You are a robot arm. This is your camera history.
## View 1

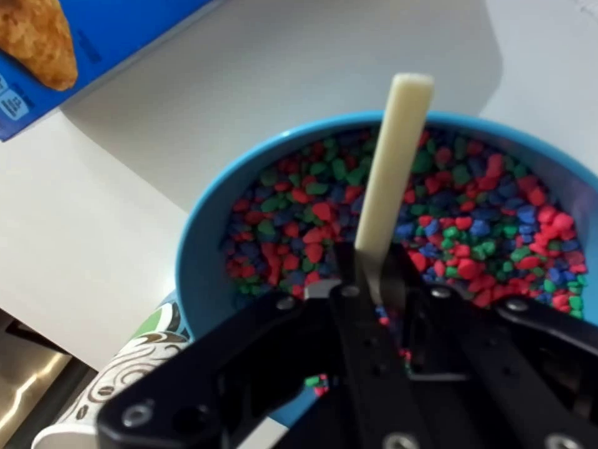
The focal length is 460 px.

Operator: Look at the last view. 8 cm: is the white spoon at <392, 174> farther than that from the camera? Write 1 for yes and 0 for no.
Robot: 1
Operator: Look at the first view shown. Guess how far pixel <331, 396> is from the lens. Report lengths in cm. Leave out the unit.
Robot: 9
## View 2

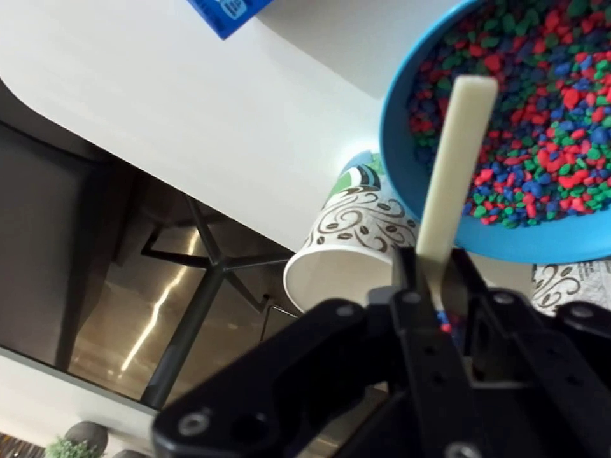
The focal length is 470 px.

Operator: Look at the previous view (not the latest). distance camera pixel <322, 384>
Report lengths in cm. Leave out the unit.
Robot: 23
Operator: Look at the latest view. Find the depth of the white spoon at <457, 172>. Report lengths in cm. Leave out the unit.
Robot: 13
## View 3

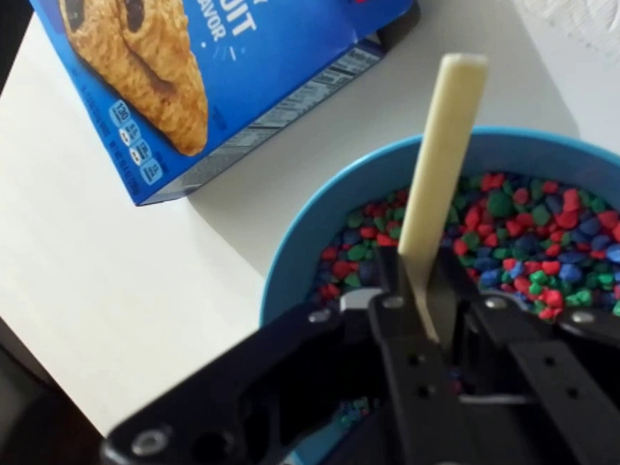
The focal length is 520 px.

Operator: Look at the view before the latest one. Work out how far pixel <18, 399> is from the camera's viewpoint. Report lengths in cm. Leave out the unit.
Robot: 114
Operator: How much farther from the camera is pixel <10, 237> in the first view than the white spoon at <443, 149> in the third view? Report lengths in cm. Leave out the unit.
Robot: 16
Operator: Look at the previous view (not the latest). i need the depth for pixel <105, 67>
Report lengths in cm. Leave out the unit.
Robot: 35
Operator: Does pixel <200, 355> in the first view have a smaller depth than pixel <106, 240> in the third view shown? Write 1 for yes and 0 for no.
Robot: 1
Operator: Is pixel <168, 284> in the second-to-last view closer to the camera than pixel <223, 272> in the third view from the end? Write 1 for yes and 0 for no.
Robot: 0
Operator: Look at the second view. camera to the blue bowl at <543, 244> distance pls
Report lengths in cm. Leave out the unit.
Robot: 29
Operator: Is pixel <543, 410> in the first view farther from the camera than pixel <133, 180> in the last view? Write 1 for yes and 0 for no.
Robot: 0
